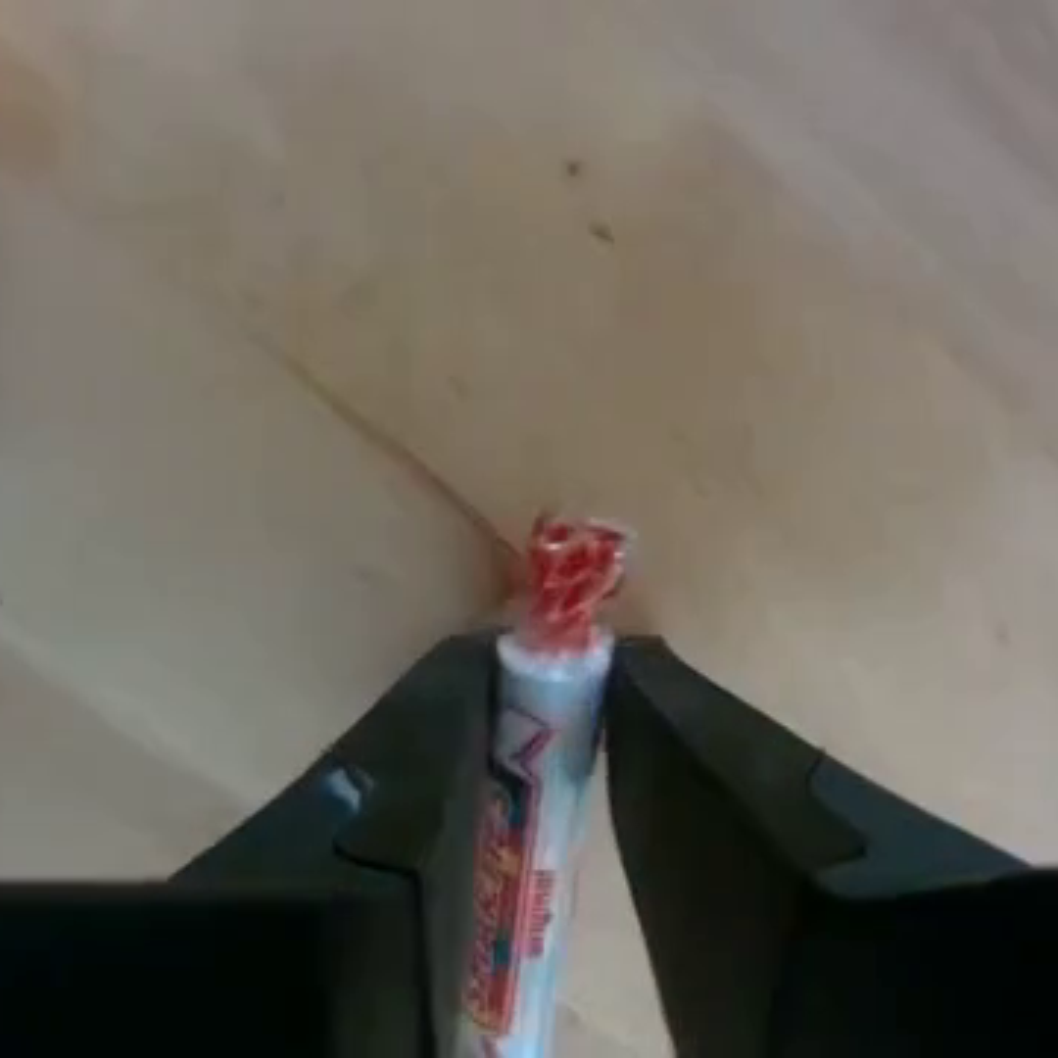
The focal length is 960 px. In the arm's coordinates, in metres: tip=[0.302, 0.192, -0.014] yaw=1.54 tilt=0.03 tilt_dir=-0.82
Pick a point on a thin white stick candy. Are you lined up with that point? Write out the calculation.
Thin white stick candy: at (521, 792)
Where the gripper would land: (557, 688)
Gap right in the image ≈ -0.005 m
Gap up in the image ≈ 0.000 m
Image right, in the arm's axes = (cos(yaw), sin(yaw)) = (cos(1.54), sin(1.54)) = (0.031, 1.000)
Image up, in the arm's axes = (-sin(yaw), cos(yaw)) = (-1.000, 0.031)
Move = gap right · image right + gap up · image up = -0.005 · (0.031, 1.000) + 0.000 · (-1.000, 0.031) = (0.000, -0.005) m
New position = tip + move = (0.302, 0.192) + (0.000, -0.005) = (0.302, 0.187) m
Length of the move = √(0.000² + (-0.005)²) = 0.005 m
Lined up (within 0.02 m)? 0.005 < 0.02, so yes
